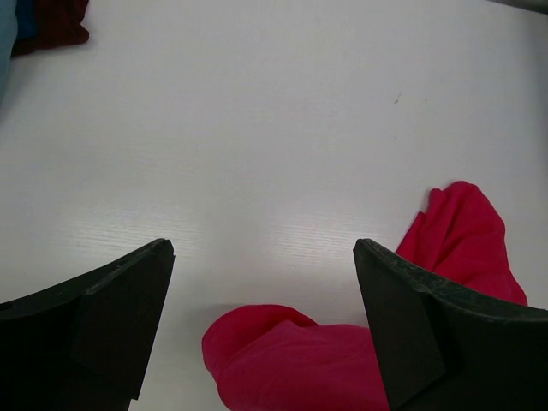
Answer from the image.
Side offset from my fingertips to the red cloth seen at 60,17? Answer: left by 20.9 centimetres
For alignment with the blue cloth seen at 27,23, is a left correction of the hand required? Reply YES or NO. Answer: YES
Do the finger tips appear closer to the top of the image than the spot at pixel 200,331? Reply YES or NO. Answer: YES
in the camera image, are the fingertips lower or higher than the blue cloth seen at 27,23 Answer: lower
